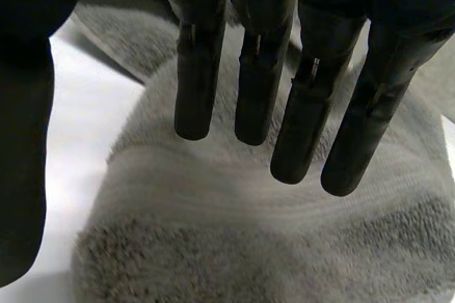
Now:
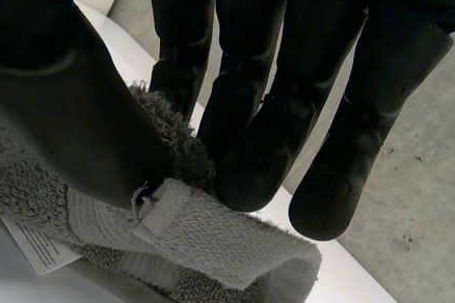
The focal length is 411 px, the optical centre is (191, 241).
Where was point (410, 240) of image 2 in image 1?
out of view
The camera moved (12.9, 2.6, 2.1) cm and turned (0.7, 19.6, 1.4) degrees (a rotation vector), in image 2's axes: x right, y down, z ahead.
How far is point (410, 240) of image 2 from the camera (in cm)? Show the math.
Same point in image 1: out of view, so can't triangulate
Estimated depth ~ 59.4 cm
